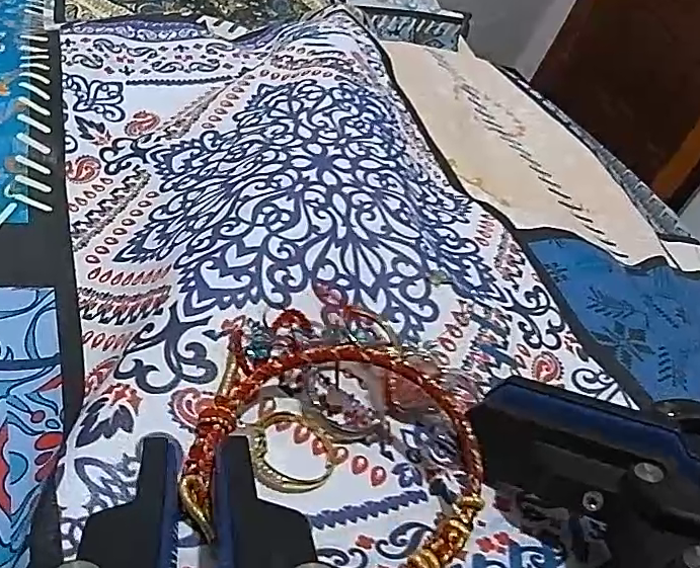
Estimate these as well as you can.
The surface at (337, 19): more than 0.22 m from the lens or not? yes
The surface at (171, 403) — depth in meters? 0.130
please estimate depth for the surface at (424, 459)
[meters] 0.143
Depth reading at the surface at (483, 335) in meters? 0.181
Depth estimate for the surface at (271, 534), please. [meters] 0.092
